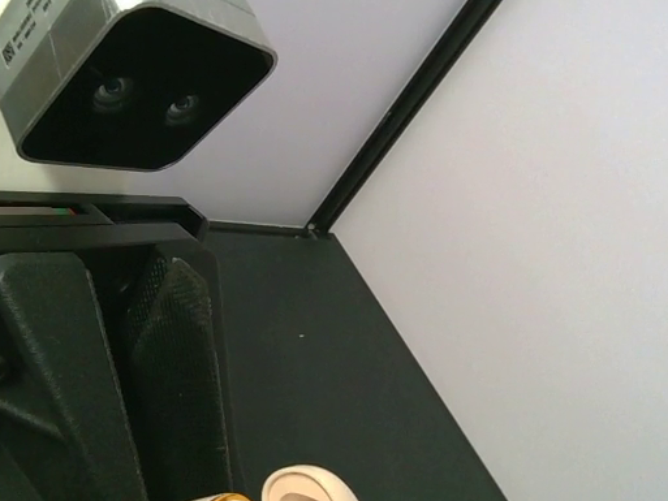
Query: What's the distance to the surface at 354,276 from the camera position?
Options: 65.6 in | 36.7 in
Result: 36.7 in
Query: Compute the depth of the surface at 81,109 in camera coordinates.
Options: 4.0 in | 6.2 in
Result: 4.0 in
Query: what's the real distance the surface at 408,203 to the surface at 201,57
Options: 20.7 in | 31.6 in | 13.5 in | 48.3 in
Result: 31.6 in
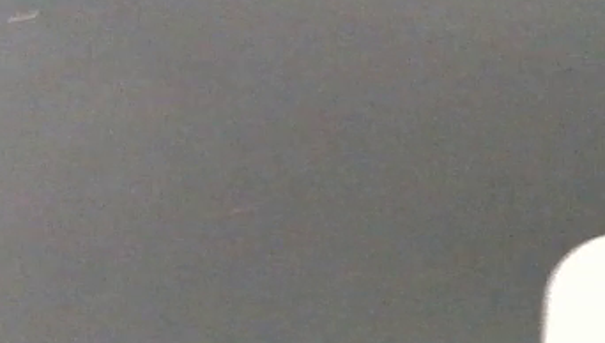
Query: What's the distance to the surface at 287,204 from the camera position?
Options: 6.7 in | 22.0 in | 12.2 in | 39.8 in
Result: 12.2 in
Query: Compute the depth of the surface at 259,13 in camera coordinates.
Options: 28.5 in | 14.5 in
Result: 14.5 in
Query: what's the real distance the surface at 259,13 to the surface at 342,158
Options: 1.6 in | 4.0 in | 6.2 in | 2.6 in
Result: 4.0 in
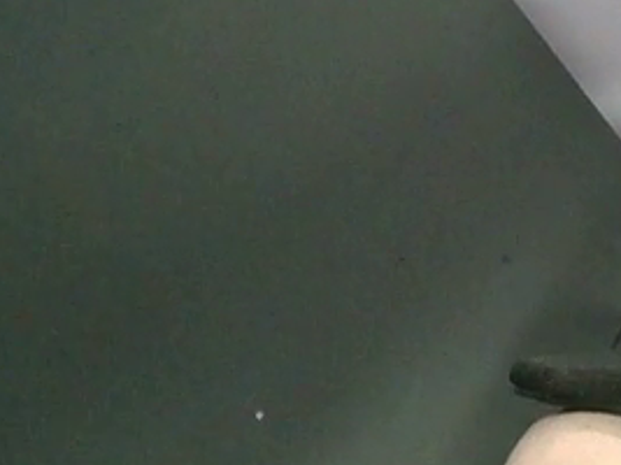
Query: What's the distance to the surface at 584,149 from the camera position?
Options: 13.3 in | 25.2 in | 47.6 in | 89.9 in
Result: 25.2 in
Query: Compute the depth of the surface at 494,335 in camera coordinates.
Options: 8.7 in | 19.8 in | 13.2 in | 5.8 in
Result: 19.8 in
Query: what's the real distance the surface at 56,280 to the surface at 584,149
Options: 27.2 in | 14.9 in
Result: 14.9 in
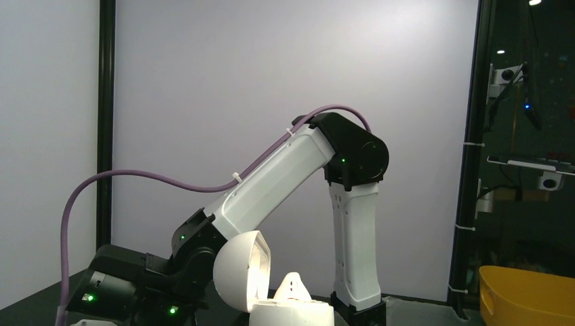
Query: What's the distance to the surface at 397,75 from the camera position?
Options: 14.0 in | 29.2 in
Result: 29.2 in
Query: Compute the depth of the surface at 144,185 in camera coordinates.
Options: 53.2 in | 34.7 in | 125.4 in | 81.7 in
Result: 34.7 in
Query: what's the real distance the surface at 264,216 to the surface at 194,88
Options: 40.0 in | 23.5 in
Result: 23.5 in
